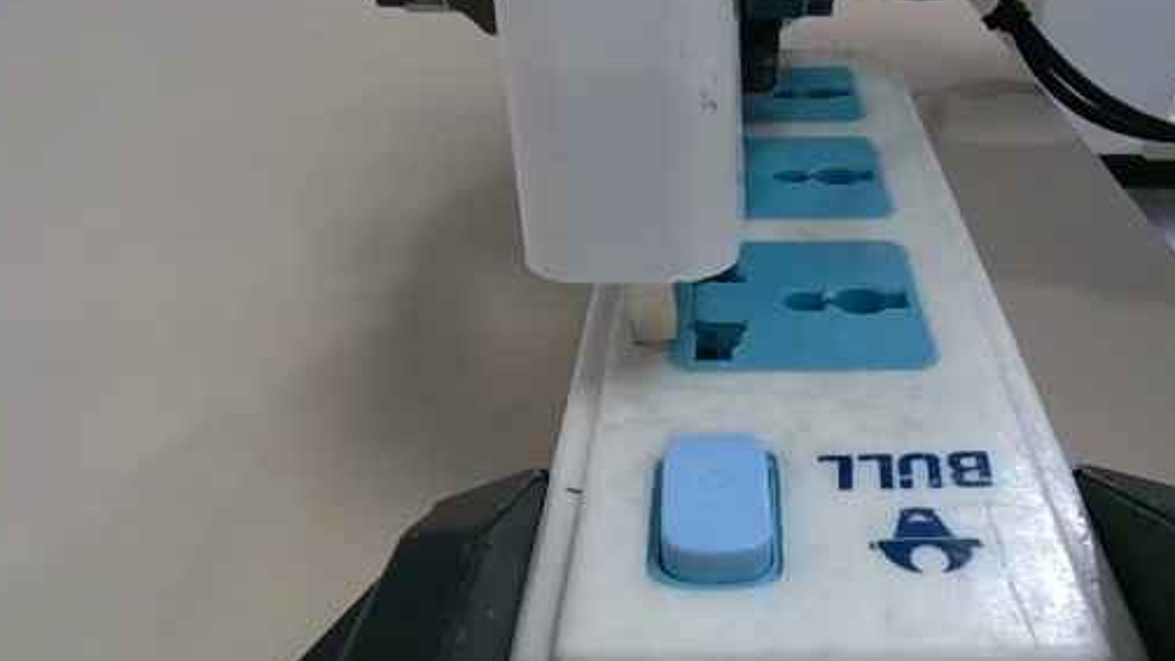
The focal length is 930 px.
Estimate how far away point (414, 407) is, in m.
0.154
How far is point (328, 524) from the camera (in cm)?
13.3
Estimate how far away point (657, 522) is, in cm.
9.3
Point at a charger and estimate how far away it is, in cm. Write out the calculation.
Position in the image: (617, 85)
Edges: (504, 82), (740, 67)
Span in the image = √((740 - 504)² + (82 - 67)²) = 236 px
Actual span ≈ 2.2 cm
Distance from the camera = focal length × actual span / span in the image = 930 × 2.2 / 236 = 8.7 cm
